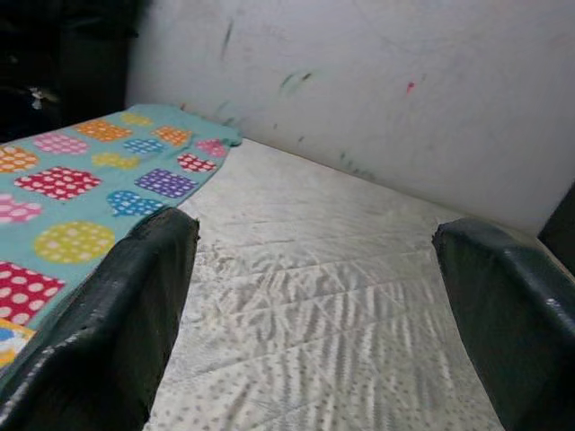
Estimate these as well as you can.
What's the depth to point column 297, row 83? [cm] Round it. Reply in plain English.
Point column 297, row 83 is at a depth of 143cm.
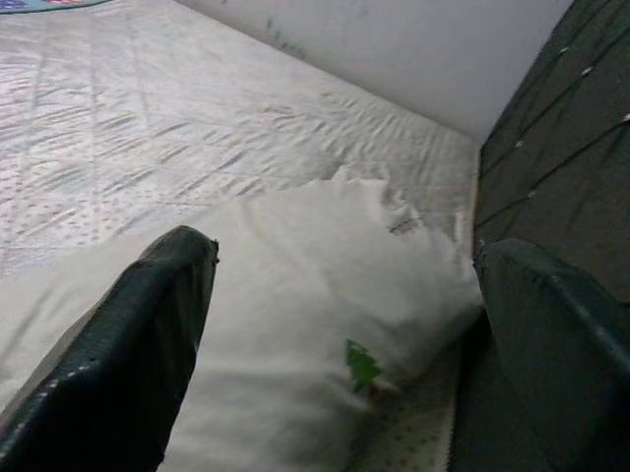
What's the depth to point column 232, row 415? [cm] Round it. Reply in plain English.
Point column 232, row 415 is at a depth of 28cm.
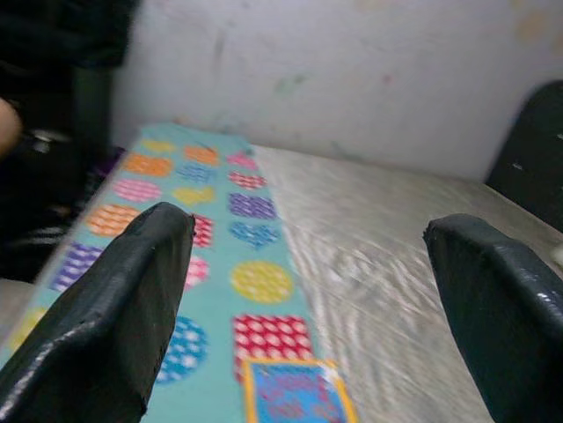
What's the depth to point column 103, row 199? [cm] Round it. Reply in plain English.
Point column 103, row 199 is at a depth of 88cm.
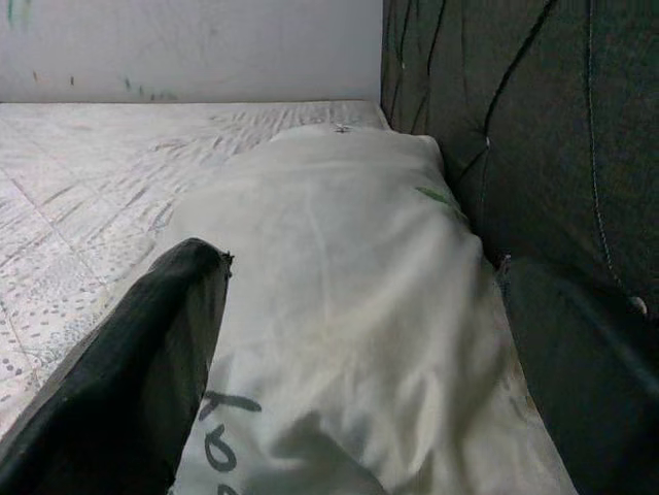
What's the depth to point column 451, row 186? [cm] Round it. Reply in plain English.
Point column 451, row 186 is at a depth of 54cm.
